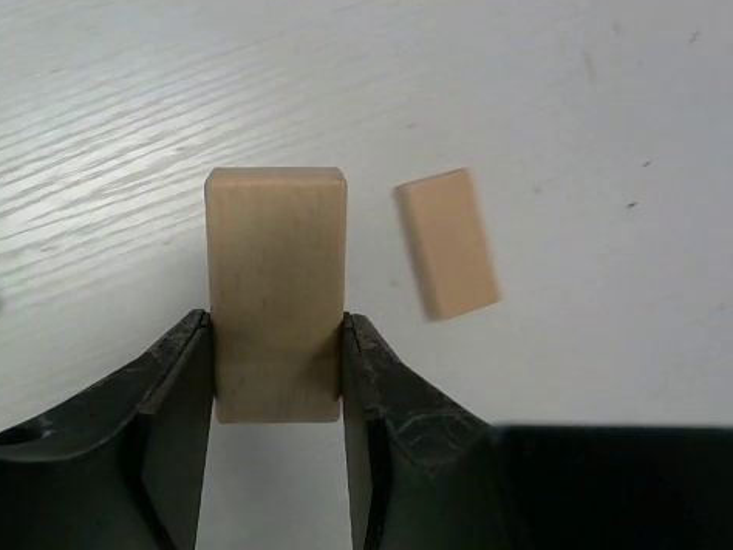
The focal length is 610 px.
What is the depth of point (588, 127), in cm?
28.5
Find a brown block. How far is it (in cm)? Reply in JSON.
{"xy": [276, 221], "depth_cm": 13.0}
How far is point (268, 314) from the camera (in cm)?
13.6
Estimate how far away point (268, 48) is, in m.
0.250
